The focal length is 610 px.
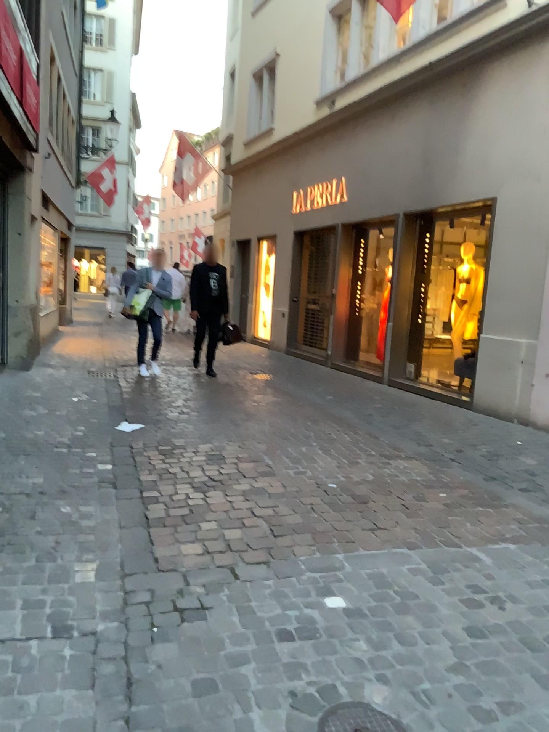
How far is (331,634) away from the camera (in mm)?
2232

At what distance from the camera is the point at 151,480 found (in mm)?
3908

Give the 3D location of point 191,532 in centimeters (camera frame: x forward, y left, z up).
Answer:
(310, 42, -88)

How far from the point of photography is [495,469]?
4.56 meters

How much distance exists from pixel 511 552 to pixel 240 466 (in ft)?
6.20

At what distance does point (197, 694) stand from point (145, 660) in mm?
253

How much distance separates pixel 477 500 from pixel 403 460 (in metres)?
0.87

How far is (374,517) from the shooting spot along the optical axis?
341 centimetres

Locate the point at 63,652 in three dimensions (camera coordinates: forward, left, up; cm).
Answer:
(205, 71, -99)

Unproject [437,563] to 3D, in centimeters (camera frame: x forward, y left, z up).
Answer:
(288, -78, -97)

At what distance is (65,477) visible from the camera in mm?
3861

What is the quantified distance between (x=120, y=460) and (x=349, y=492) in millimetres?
1637

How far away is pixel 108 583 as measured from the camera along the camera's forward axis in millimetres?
2521

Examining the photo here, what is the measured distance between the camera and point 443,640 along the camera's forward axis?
7.30 feet

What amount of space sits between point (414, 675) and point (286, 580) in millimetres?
739

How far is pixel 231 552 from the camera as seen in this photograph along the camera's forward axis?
113 inches

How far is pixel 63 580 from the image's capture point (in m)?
2.51
